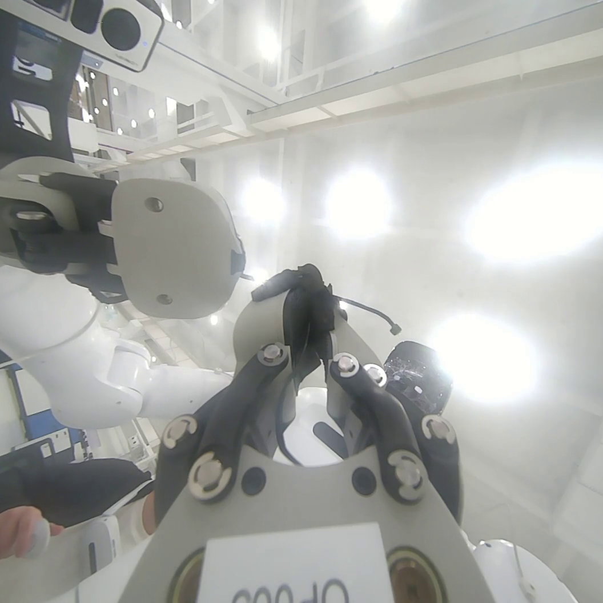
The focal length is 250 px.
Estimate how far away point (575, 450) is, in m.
3.49
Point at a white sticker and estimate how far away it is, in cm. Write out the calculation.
Location: (340, 564)
Endpoints: (203, 563), (386, 563)
Apparent span = 386 - 203 = 183 px
Actual span ≈ 3.5 cm
Depth = focal length × actual span / apparent span = 250 × 3.5 / 183 = 4.8 cm
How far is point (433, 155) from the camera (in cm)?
358.6
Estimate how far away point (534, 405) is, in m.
3.66
